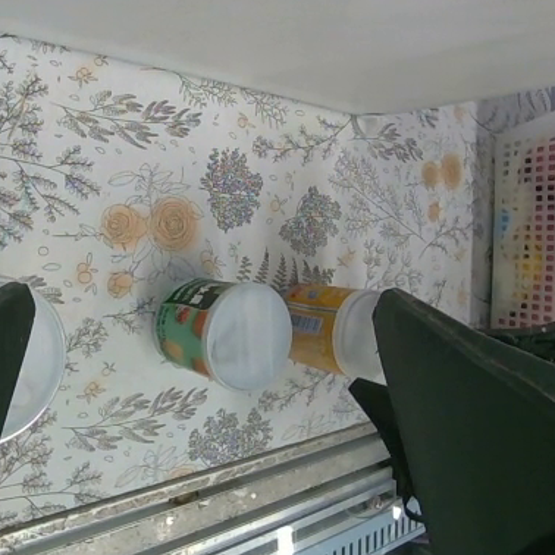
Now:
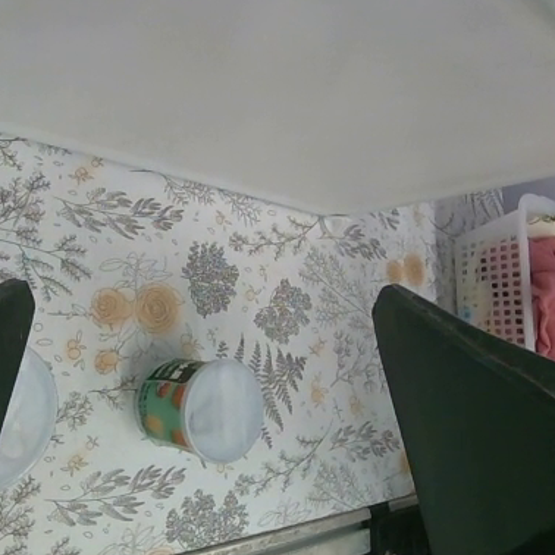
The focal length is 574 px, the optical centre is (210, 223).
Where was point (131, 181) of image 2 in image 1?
[141, 81]
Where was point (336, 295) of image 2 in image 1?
[368, 202]
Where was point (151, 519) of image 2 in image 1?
[173, 439]
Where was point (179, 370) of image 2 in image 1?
[200, 294]
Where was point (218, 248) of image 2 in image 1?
[240, 155]
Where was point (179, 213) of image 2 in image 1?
[197, 117]
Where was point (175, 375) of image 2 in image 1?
[195, 299]
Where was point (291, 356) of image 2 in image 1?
[318, 268]
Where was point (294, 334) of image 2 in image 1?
[322, 245]
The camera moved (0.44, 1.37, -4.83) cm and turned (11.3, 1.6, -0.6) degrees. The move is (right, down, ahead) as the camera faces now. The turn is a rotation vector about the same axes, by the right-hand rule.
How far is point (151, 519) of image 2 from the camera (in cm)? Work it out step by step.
Match in image 1: (173, 439)
Lens distortion: small
Corrected for the turn = (173, 439) rotated by (-11.3, -1.6, 0.6) degrees = (149, 581)
Disparity in y = 581 - 519 = 62 px
Pixels from centre = 581 - 223 = 358 px
Depth = (focal length · move down - pixels from centre · move ahead) / disparity = (574 · 1.37 - 358 · (-4.83)) / 62 = (786.38 - (-1729.14)) / 62 = 2515.52 / 62 = 40.6 cm
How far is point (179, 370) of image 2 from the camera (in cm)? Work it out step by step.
Match in image 1: (200, 294)
Lens distortion: small
Corrected for the turn = (200, 294) rotated by (-11.3, -1.6, 0.6) degrees = (182, 413)
Disparity in y = 413 - 370 = 43 px
Pixels from centre = 413 - 223 = 190 px
Depth = (focal length · move down - pixels from centre · move ahead) / disparity = (574 · 1.37 - 190 · (-4.83)) / 43 = (786.38 - (-917.7)) / 43 = 1704.08 / 43 = 39.6 cm
